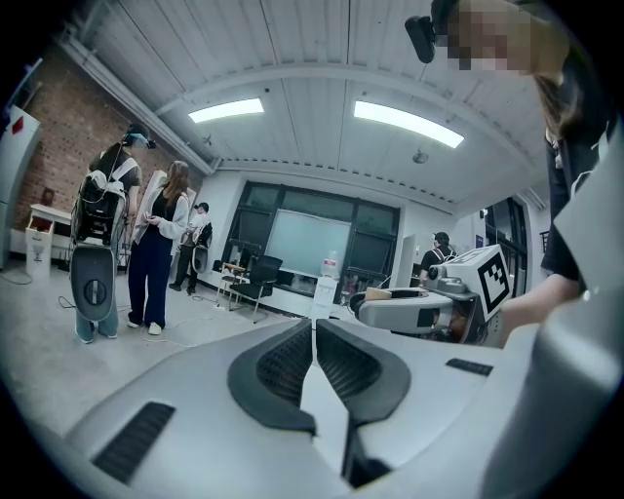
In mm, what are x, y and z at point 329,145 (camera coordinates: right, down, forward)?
(257, -1624, 2061)

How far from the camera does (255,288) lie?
208.7cm

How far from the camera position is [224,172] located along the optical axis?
2.97 meters

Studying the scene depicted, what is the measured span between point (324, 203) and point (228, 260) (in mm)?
2450

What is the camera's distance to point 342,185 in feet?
8.87

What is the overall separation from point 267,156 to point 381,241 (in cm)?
287.4

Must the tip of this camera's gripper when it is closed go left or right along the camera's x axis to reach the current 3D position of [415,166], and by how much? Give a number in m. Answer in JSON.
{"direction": "right", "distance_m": 1.649}

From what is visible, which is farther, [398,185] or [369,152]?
[398,185]

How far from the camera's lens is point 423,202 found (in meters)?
2.48

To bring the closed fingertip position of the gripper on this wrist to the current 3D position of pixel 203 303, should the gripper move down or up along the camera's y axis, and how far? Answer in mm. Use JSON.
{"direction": "down", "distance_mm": 802}

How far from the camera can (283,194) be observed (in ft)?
10.19

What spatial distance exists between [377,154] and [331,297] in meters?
2.35

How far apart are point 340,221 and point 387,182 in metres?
1.22

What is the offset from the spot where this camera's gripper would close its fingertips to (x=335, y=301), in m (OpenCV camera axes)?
(0.434, 0.985, 2.605)

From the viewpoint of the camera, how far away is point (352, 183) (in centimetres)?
260.3

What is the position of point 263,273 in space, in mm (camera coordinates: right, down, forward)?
(-785, 412, 2271)

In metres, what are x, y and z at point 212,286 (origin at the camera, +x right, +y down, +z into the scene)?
(-2.053, 0.784, 2.616)

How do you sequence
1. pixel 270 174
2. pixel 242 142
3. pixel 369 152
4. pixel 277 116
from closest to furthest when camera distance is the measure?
1. pixel 277 116
2. pixel 369 152
3. pixel 242 142
4. pixel 270 174

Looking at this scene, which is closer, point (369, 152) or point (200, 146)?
point (369, 152)

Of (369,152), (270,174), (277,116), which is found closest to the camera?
(277,116)

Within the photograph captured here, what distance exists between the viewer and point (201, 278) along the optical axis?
8.670ft

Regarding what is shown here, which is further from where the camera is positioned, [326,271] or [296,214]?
[296,214]

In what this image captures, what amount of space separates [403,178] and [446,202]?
122.7 cm

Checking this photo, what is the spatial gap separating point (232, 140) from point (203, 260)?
7.680ft

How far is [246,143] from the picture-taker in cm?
229.9

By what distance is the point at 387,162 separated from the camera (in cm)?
206.2

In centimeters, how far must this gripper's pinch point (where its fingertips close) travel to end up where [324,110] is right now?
223.0
